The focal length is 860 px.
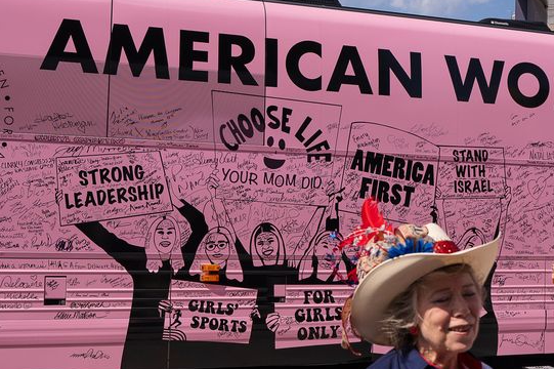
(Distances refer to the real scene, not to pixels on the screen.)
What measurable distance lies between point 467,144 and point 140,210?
3210 mm

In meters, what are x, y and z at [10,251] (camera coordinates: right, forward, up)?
(-2.12, 7.04, -0.54)

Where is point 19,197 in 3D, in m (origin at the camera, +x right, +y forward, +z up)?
(-2.06, 7.06, -0.10)

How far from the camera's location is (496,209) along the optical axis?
8.37m

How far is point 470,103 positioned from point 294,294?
8.41 ft

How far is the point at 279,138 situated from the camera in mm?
7664

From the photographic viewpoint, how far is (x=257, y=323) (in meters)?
7.53

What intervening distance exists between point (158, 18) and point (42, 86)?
1132mm

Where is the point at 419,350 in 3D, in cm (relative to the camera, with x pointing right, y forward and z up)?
(44, 264, -51)

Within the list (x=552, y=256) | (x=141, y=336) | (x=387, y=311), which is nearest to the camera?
(x=387, y=311)

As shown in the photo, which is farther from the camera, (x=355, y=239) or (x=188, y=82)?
(x=188, y=82)

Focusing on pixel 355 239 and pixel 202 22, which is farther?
pixel 202 22

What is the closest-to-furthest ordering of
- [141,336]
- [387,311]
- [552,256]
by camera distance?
[387,311] < [141,336] < [552,256]

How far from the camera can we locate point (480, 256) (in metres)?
2.67

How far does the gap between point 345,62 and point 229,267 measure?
2.16 meters

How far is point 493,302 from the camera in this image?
8298mm

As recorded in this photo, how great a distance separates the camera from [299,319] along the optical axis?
763cm

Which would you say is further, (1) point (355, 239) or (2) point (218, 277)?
(2) point (218, 277)

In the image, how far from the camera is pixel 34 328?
23.0ft

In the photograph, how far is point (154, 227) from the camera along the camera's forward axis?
735cm

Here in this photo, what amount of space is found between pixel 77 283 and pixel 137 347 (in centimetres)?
73

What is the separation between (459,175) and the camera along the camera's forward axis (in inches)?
325

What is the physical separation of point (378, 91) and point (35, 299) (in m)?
3.52
